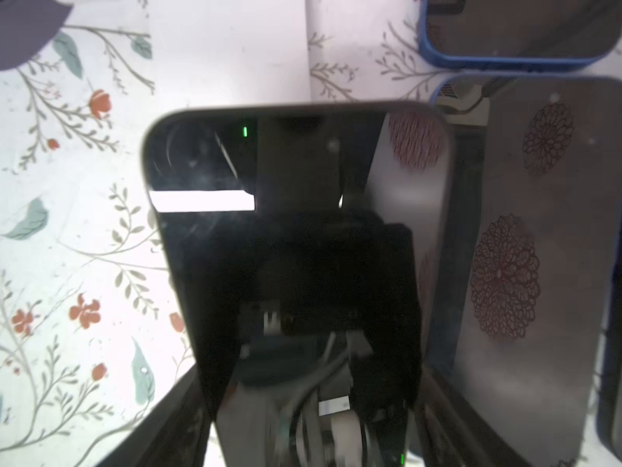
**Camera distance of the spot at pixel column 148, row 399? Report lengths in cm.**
13.2

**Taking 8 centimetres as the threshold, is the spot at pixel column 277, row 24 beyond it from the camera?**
yes

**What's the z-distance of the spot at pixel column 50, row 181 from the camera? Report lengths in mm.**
128

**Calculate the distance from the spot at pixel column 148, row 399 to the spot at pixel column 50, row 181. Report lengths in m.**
0.111

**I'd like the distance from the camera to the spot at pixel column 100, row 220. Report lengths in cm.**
12.7

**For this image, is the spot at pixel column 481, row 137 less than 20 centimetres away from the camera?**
yes

